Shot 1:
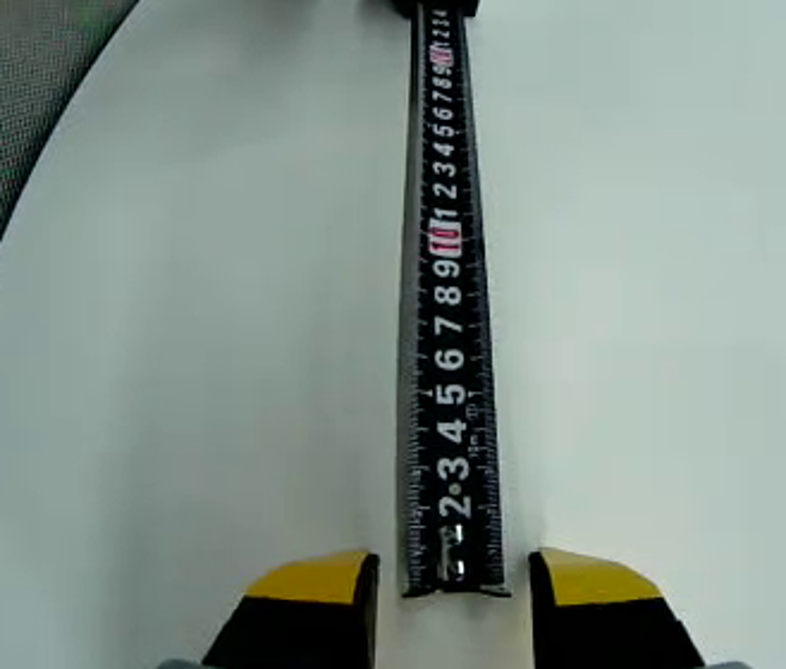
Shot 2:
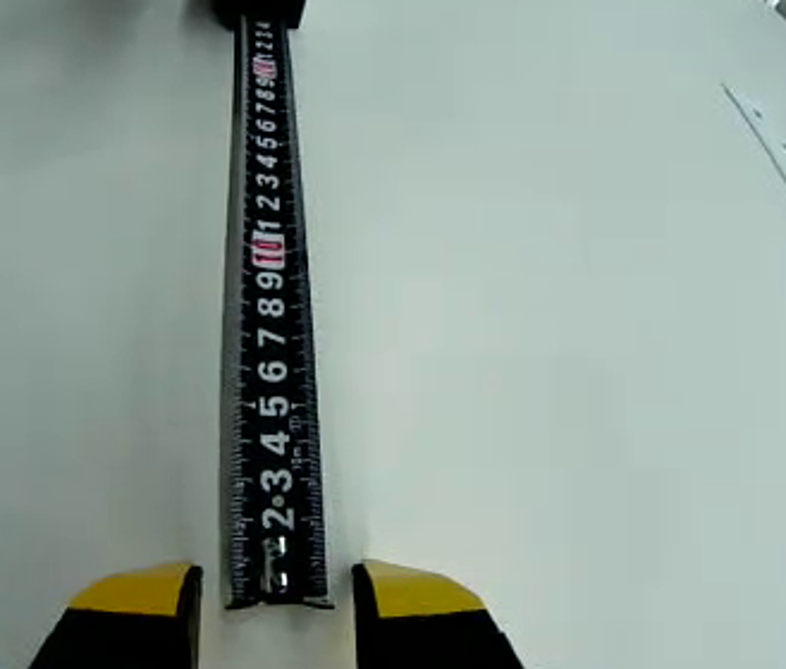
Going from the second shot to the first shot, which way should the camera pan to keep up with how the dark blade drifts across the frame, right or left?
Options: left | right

right

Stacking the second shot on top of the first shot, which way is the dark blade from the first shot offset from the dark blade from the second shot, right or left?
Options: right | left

right

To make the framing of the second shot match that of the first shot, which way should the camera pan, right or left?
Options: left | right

left

